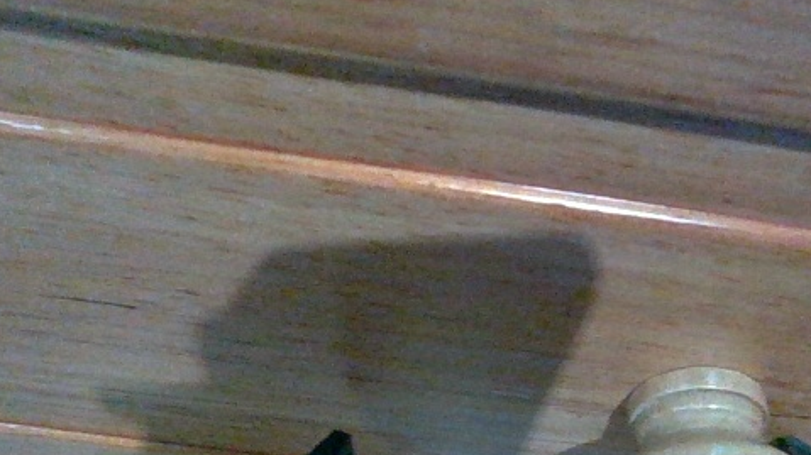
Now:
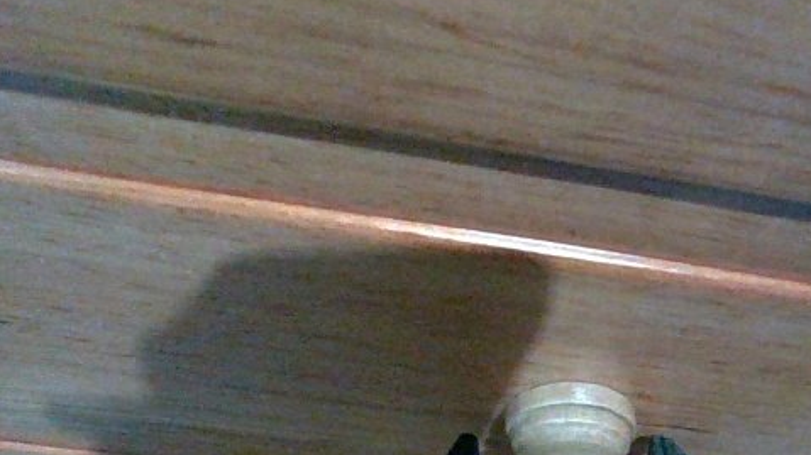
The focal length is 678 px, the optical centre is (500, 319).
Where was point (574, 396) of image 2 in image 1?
moved
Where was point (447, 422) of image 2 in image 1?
moved
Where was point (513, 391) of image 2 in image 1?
moved
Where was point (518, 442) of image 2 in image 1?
moved
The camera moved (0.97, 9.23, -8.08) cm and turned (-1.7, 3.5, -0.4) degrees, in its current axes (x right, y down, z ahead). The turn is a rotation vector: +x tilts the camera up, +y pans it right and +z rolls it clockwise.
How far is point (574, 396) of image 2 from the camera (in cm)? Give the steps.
Same point in image 1: it moved, so can't triangulate
Depth by eye: about 8.5 cm
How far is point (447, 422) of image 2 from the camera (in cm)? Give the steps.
Same point in image 1: it moved, so can't triangulate
Depth by eye: about 9.6 cm
